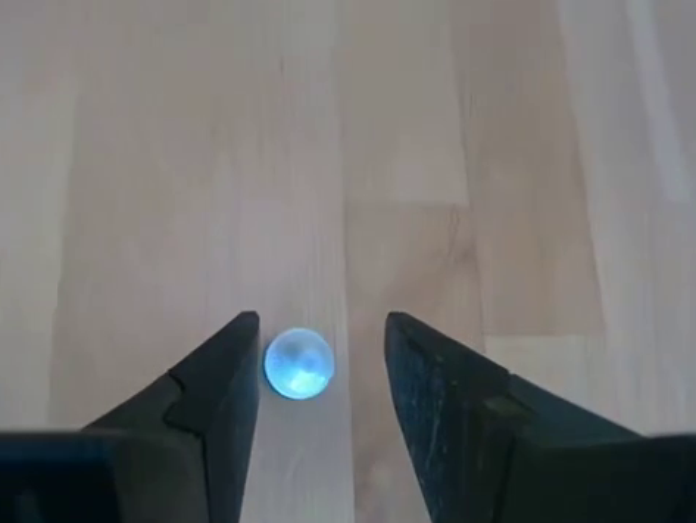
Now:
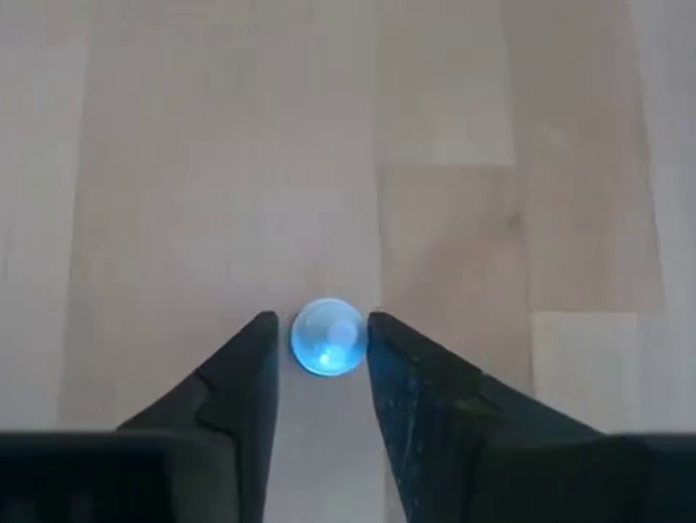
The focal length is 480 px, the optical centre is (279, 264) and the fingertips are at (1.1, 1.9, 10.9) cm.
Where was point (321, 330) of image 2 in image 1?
[291, 357]
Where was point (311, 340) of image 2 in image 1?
[282, 366]
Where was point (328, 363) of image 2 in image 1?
[298, 387]
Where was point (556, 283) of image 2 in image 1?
[507, 309]
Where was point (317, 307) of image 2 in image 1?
[287, 336]
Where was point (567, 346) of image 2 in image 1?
[520, 367]
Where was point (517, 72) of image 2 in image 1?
[467, 118]
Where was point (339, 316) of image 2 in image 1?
[308, 344]
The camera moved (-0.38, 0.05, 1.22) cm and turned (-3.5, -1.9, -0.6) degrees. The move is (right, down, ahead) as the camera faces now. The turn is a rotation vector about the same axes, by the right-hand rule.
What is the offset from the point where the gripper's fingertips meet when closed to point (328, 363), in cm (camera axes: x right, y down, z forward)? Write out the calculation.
Same point in image 1: (298, 387)
Lens distortion: small, but the shift is too small to rely on once the turn is undone
Depth ≈ 12.6 cm
Right of the camera = (x − centre x) × depth / focal length = (328 − 279) × 12.6 / 480 = 1.3 cm
Down from the camera = (y − centre y) × depth / focal length = (363 − 264) × 12.6 / 480 = 2.6 cm
From the fingertips = (right, down, depth) − fingertips = (1.3, 2.6, 12.6) − (1.1, 1.9, 10.9) = (0.2, 0.7, 1.7) cm
Is that point where the fingertips would close? maybe
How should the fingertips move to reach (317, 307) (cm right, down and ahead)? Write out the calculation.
Same point in image 1: (287, 336)
Lens distortion: small
With the camera's turn undone = (287, 336) rotated by (3.5, 1.9, 0.6) degrees = (302, 306)
Disparity in x = 302 − 317 = -15 px
Pixels from centre = 302 − 279 = 23 px
Depth = (focal length × move right − pixels from centre × move ahead) / disparity = (480 × (-0.38) − 23 × 1.22) / (-15) = (-182.4 − 28.06) / (-15) = -210.46 / (-15) = 14.0 cm
Right of the camera = (x − centre x) × depth / focal length = (317 − 279) × 14.0 / 480 = 1.1 cm
Down from the camera = (y − centre y) × depth / focal length = (307 − 264) × 14.0 / 480 = 1.3 cm
From the fingertips = (right, down, depth) − fingertips = (1.1, 1.3, 14.0) − (1.1, 1.9, 10.9) = (0.0, -0.6, 3.1) cm
Is that point where the fingertips would close? no
